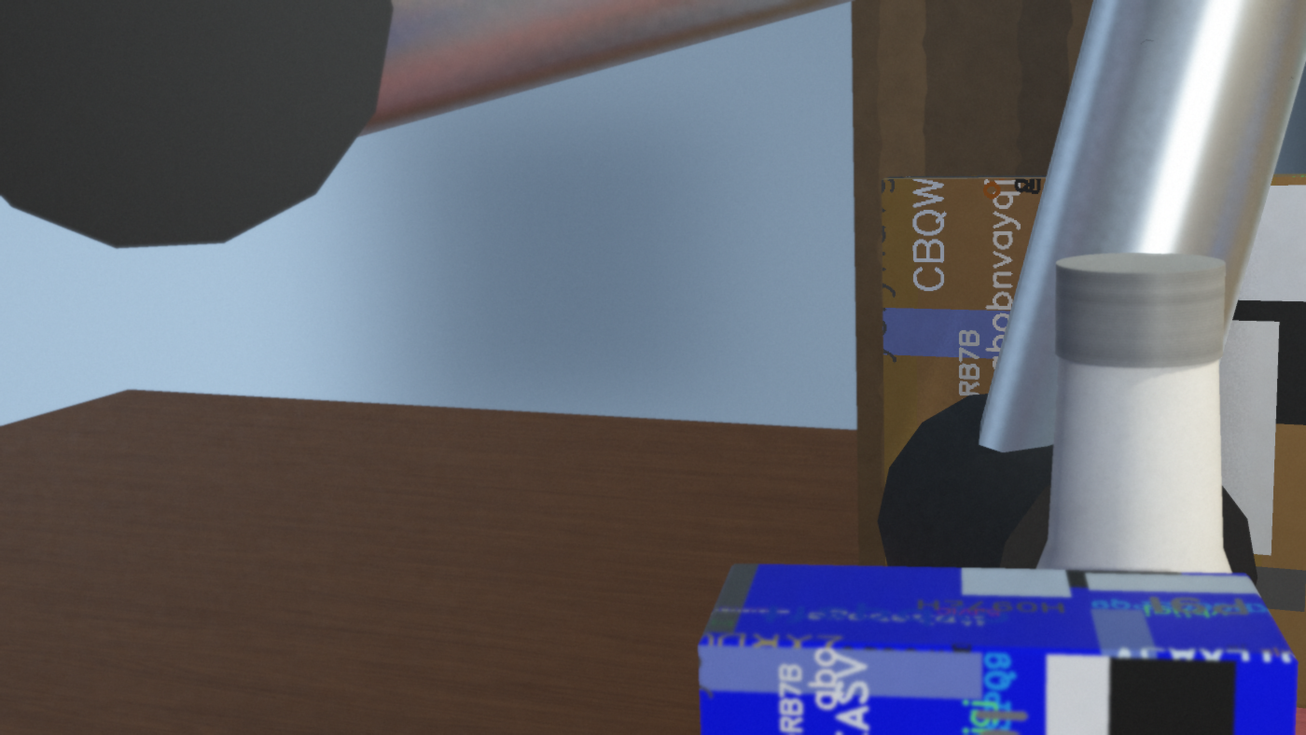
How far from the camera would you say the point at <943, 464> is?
about 0.508 m
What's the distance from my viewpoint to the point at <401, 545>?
about 4.088 m
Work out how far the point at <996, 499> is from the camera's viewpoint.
about 0.470 m
